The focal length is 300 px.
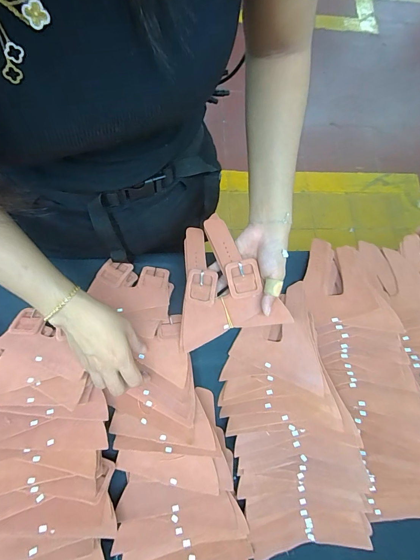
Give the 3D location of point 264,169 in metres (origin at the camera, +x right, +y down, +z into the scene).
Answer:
(0.070, -0.141, 0.385)

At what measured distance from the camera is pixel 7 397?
1.341 ft

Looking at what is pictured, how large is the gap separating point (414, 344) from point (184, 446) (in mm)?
381

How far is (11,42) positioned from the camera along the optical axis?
0.537 feet

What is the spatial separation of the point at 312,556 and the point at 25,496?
16.05 inches

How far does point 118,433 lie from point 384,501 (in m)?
0.396

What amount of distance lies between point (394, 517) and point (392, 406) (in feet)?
0.551

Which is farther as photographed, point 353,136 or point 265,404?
point 353,136

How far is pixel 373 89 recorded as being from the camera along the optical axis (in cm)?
172.2

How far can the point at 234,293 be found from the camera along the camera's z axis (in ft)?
1.417

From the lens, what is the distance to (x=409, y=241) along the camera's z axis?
594mm

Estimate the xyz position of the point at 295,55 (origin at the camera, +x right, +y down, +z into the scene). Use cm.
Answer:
(9.1, -24.0, 32.2)

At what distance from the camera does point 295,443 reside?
42.3 centimetres

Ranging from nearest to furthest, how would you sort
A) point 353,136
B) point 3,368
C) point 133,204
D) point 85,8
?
1. point 85,8
2. point 133,204
3. point 3,368
4. point 353,136

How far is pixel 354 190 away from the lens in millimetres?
1510

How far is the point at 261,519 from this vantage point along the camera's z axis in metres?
0.432

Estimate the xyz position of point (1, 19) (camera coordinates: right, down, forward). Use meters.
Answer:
(-0.107, -0.133, 0.155)

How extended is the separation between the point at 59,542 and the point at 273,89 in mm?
592

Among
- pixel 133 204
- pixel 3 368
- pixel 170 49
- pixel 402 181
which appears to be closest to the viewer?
pixel 170 49

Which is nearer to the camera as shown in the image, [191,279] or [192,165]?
[192,165]

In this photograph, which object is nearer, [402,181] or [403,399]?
[403,399]

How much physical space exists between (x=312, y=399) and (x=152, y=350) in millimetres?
240

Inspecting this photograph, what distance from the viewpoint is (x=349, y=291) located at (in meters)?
0.499
